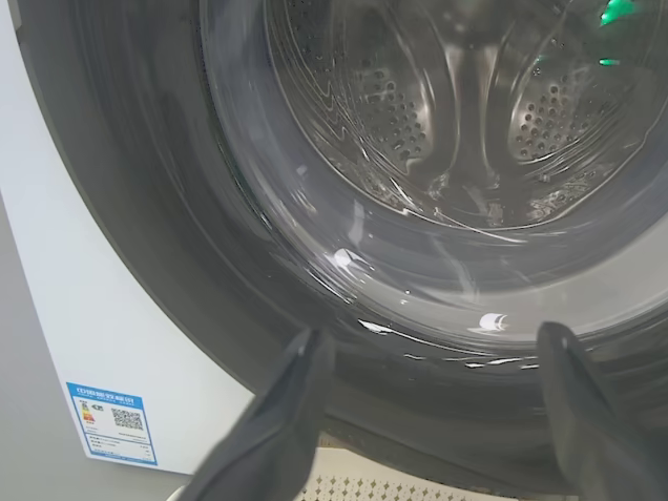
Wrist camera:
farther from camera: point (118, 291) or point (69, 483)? Point (69, 483).
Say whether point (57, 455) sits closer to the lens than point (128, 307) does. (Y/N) N.
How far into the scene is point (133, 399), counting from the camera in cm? 48.6 cm.
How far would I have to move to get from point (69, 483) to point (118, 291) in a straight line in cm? 26.2 cm.
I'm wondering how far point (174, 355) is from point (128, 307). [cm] 5.3 cm.
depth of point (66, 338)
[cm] 45.5 cm.
